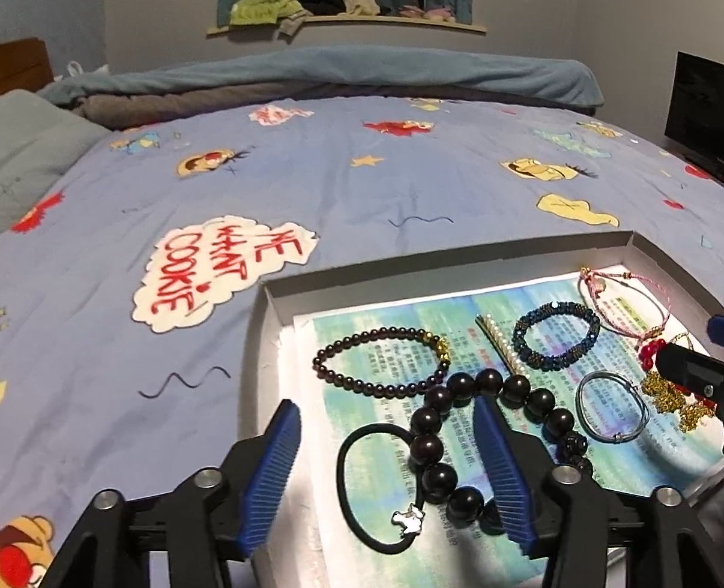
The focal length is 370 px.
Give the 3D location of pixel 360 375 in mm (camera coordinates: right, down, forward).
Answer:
(-1, 43, 194)

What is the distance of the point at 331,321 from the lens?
0.226 m

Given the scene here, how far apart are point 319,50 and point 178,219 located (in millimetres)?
827

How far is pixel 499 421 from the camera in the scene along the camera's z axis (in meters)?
0.094

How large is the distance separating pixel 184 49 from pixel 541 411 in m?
2.329

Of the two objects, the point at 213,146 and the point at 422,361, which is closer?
the point at 422,361

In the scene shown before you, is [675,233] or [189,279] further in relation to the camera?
[675,233]

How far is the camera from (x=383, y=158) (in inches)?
18.92

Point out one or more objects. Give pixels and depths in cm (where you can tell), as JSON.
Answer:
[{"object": "shallow grey tray", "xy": [269, 385], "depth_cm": 18.0}, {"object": "blue cartoon sheet", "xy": [149, 217], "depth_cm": 36.2}, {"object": "black hair tie", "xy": [356, 517]}, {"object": "silver bangle", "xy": [611, 406]}, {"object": "blue bead bracelet", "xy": [557, 337]}, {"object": "big black bead bracelet", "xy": [500, 388]}]

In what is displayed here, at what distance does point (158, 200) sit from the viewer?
15.78 inches

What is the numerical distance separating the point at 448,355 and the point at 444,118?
664 mm

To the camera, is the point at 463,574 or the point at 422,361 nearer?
the point at 463,574

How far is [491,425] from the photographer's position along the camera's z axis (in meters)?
0.094

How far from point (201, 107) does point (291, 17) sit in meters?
1.248

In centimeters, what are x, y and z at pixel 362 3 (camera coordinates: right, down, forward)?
(-3.6, -177.0, 173.8)

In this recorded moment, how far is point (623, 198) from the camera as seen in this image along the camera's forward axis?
0.395 meters

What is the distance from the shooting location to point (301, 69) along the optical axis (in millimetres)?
877

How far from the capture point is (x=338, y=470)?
0.491ft
